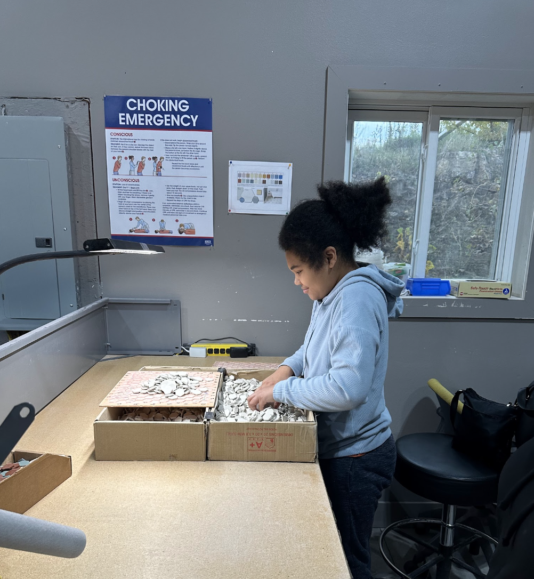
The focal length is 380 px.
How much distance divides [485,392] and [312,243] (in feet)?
5.16

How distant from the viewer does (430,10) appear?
1754 mm

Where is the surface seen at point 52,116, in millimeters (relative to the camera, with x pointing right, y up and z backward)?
(-1006, 811, -1771)

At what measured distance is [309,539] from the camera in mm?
791

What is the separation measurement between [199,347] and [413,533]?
1.53 metres

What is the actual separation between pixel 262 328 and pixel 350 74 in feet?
4.25

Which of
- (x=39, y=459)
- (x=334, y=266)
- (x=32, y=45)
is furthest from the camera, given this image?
(x=32, y=45)

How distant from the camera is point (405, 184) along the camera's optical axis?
2.05 metres

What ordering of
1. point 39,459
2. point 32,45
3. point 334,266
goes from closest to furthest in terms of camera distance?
point 39,459 → point 334,266 → point 32,45

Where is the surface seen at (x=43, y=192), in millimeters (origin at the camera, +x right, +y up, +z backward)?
(-1045, 452, -1766)

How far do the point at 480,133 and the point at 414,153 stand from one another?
36 centimetres

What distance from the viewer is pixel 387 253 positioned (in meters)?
2.11

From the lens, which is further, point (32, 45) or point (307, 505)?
point (32, 45)

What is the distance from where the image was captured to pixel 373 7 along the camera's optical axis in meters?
1.74

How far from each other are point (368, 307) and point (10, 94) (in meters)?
1.92

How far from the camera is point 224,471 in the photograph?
1.01 meters

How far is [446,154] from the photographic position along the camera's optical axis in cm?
202

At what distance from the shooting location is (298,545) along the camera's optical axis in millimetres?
776

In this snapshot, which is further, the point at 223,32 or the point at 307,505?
the point at 223,32

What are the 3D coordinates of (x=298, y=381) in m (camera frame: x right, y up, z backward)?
(0.09, -0.26, -1.06)

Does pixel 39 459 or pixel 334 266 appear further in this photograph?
pixel 334 266

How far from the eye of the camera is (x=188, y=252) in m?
1.91

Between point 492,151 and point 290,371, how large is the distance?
5.49ft
